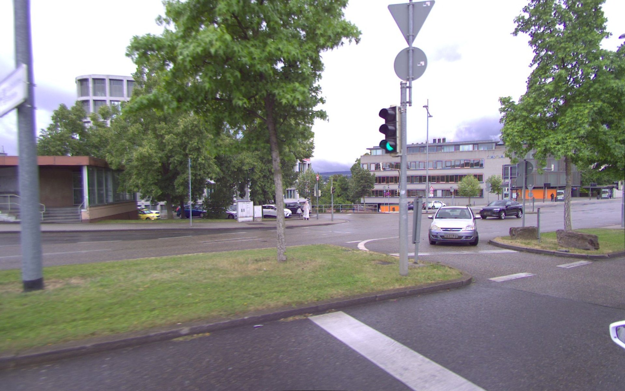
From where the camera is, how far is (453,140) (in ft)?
245

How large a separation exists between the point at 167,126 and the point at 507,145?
64.6 ft

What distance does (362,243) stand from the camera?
12023 mm

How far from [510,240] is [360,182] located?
104 feet

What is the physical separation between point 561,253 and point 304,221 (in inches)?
642

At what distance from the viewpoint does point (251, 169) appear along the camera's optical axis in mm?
24650

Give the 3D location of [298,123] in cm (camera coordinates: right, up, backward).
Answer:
(-38, 164, -739)

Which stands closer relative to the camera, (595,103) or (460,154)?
(595,103)

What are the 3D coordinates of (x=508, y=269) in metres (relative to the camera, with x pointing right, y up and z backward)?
(4.25, -1.51, -7.04)

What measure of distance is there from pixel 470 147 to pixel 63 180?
75204 mm

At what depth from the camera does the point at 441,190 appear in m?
75.0

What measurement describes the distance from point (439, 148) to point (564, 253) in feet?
237

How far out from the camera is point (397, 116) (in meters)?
6.00

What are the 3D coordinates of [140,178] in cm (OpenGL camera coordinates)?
(-1059, 111, -1942)

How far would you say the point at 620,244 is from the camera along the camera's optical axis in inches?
402

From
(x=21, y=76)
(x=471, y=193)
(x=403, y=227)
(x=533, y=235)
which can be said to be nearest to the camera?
(x=21, y=76)

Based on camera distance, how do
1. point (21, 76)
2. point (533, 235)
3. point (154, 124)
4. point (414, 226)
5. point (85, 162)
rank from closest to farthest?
point (21, 76) → point (414, 226) → point (533, 235) → point (85, 162) → point (154, 124)

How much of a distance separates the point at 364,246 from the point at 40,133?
32055 millimetres

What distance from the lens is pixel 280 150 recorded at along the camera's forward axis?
697 centimetres

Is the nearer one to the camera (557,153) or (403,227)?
(403,227)

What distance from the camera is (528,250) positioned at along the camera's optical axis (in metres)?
9.73

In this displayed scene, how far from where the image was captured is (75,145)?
30.3 metres

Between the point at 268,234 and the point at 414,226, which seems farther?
the point at 268,234
